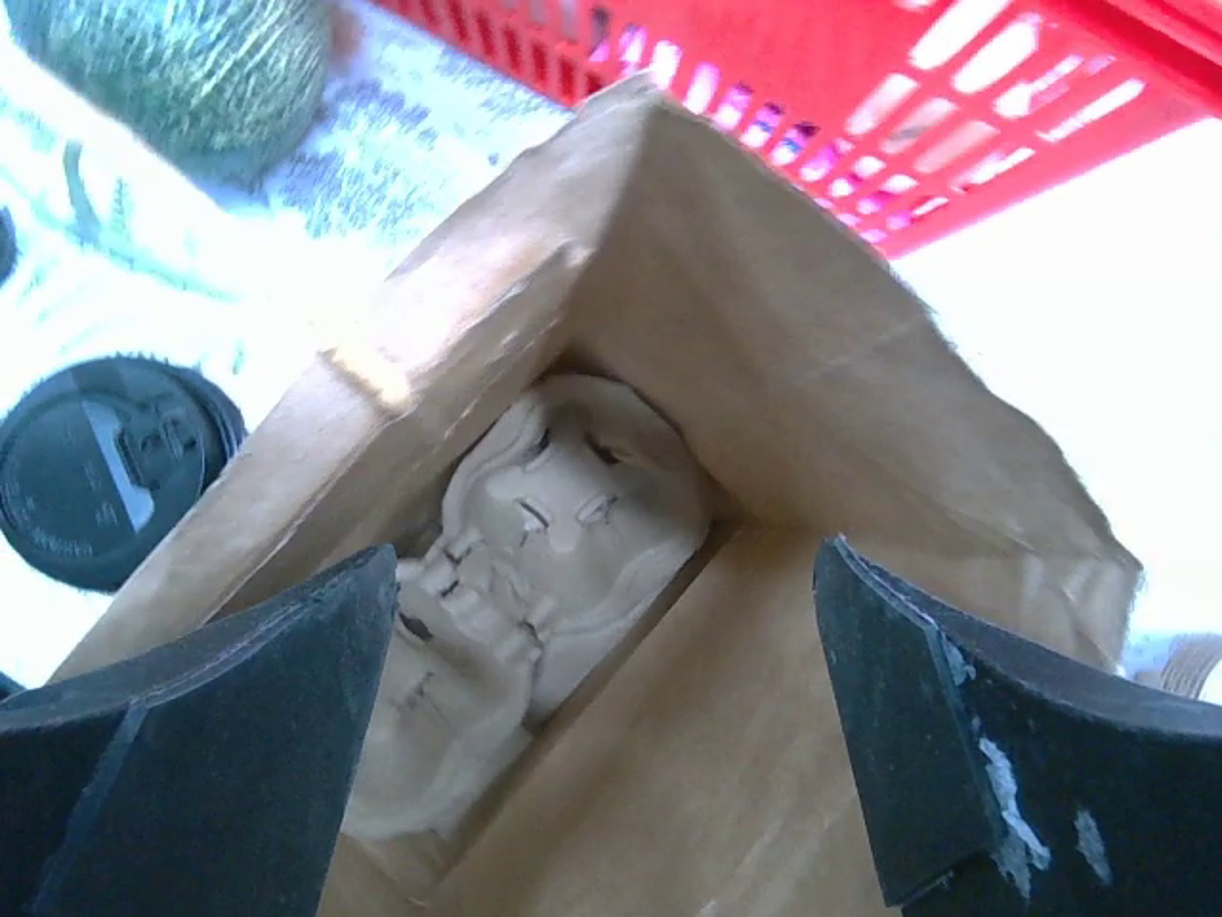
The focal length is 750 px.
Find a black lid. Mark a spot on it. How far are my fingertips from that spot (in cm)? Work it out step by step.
Where the fingertips would meet: pixel (604, 563), depth: about 14.9 cm
Black lid: pixel (117, 444), depth: about 26.3 cm
Forward = object depth - fingertip depth = 26.3 - 14.9 = 11.4 cm
Right of the fingertips: about -17.4 cm
Down from the fingertips: about -2.7 cm
Total distance = sqrt(forward^2 + right^2 + down^2) = sqrt(11.4^2 + (-17.4)^2 + (-2.7)^2) = 21.0 cm
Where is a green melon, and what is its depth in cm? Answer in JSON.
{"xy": [214, 81], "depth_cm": 28.7}
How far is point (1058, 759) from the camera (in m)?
0.069
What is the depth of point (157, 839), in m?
0.072
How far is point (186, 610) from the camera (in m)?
0.111
